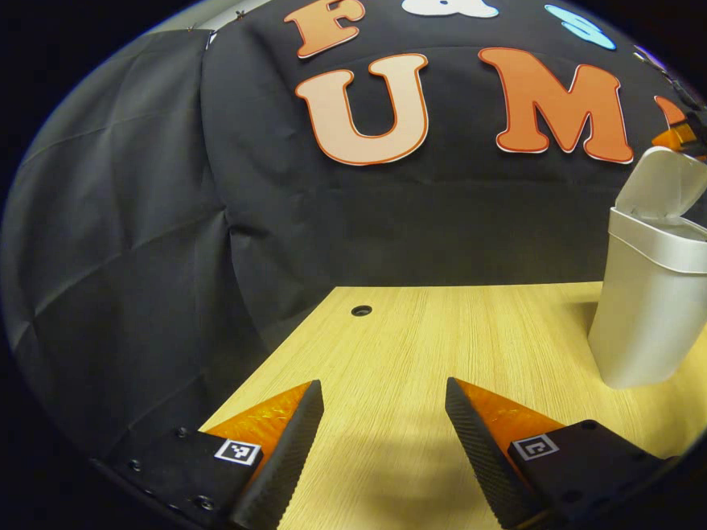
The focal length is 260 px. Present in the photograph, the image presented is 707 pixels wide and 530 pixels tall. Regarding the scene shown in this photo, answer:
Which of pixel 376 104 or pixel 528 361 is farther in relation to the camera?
pixel 376 104

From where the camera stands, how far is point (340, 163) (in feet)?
1.951

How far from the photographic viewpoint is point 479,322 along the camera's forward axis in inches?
19.19

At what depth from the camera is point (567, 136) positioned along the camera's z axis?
1.140 ft

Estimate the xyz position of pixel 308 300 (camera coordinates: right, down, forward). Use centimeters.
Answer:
(-14.8, 12.9, 82.5)

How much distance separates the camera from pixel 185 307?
0.604 meters

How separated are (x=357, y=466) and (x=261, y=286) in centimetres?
64.7

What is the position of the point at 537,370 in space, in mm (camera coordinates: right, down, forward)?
(298, 198, 311)

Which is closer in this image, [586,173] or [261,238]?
[586,173]

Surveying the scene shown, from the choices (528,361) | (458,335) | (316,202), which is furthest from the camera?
(316,202)

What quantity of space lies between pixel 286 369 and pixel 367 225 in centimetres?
43.8

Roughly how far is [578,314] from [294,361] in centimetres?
63.3

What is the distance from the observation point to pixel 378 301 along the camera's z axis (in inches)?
26.52

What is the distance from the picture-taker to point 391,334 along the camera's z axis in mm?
520

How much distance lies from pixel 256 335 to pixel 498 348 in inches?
28.67

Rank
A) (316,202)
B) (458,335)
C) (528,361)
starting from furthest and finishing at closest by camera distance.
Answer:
(316,202) > (458,335) > (528,361)

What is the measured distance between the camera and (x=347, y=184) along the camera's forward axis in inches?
24.38

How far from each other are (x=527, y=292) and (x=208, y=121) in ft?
3.520

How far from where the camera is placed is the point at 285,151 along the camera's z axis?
24.24 inches

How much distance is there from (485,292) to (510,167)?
36.2 centimetres

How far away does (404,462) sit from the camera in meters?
0.226

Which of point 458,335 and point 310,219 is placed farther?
point 310,219

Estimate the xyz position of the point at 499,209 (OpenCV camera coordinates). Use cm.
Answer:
(33.6, -15.2, 52.2)
